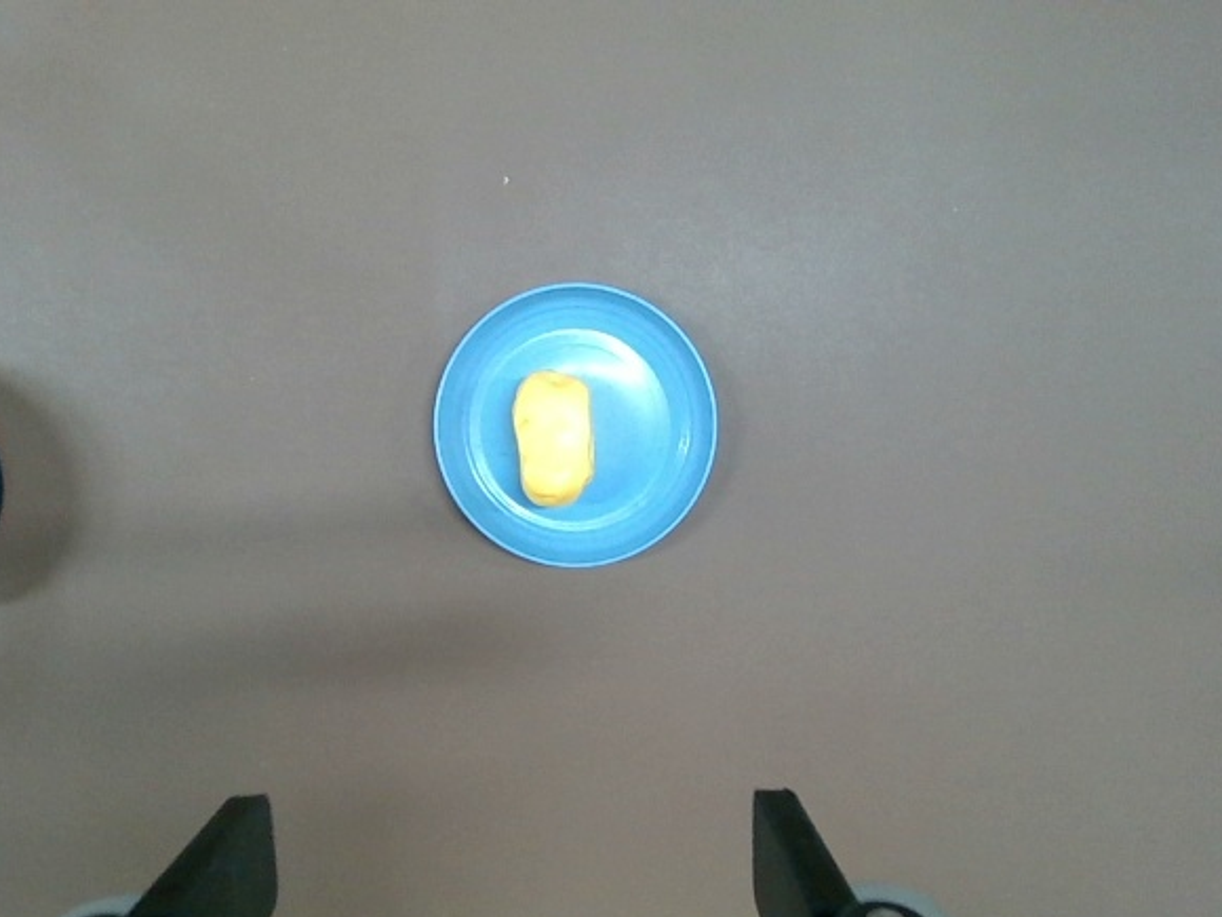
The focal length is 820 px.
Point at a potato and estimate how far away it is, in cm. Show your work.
Location: (553, 439)
Opposite edges: (549, 371), (558, 505)
Size in the image = sqrt((558 - 549)^2 + (505 - 371)^2) = 134 px
Real size ≈ 9.1 cm
Depth = focal length * real size / size in the image = 820 * 9.1 / 134 = 55.7 cm
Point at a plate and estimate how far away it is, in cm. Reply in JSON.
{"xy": [656, 454], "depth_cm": 58.7}
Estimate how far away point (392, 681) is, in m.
0.620
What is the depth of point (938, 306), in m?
0.575
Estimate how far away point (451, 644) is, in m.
0.615
